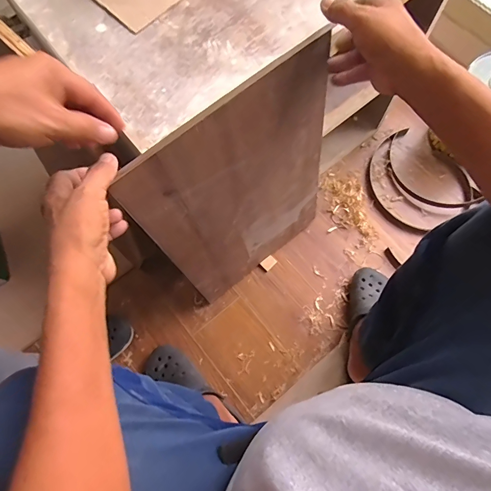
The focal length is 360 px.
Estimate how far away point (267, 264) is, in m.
0.877
